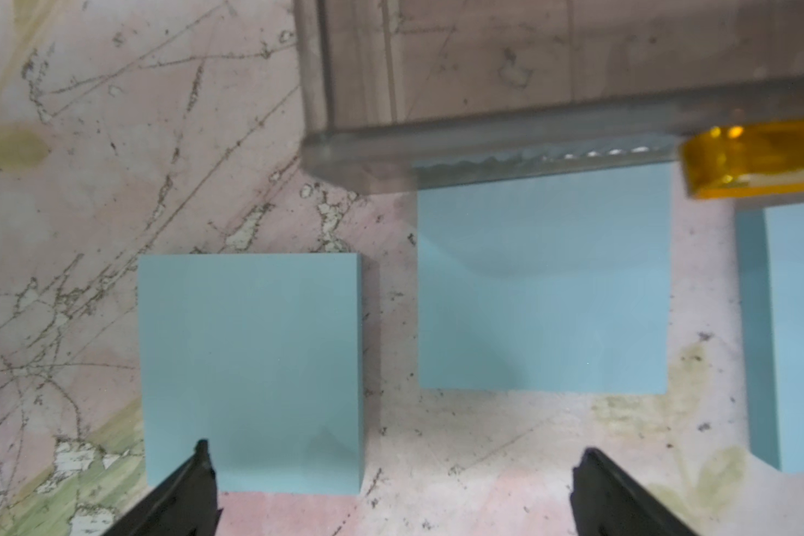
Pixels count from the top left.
16 centimetres forward along the gripper axis — would that still leave it short of the pulled-out bottom drawer seen at (504, 49)?
no
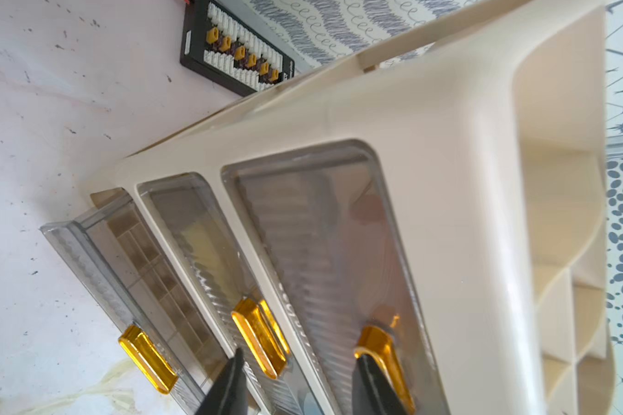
8 centimetres forward along the gripper axis — would that still leave it short of the gold handles seen at (259, 343)?
no
